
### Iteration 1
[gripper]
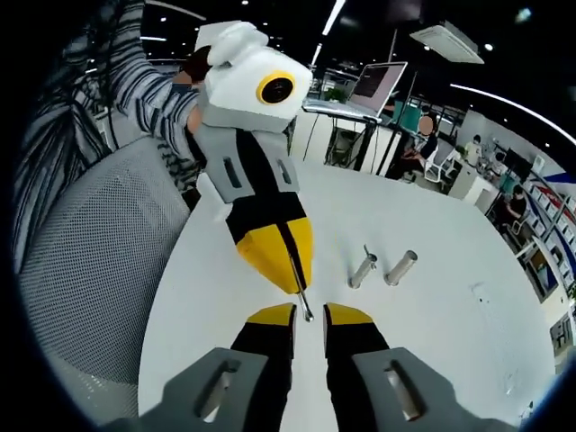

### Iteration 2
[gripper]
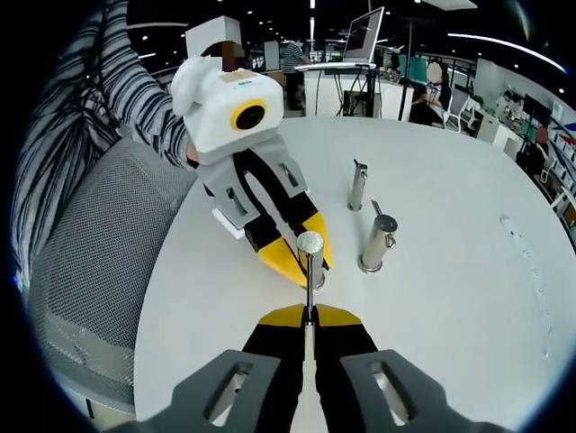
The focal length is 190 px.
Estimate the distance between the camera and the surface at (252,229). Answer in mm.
About 142 millimeters.
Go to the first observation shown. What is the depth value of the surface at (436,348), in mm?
About 175 millimeters.
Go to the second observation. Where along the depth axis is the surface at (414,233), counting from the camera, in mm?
About 208 millimeters.
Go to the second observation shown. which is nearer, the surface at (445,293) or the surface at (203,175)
The surface at (203,175).
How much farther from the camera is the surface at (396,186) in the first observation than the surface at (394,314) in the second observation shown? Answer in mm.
413 millimeters.
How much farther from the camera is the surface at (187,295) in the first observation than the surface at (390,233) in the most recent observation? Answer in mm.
59 millimeters.
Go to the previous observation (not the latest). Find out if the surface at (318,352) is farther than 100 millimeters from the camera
Yes.
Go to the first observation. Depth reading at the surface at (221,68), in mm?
About 93 millimeters.
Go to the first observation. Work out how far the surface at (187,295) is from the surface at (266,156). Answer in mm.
About 189 millimeters.
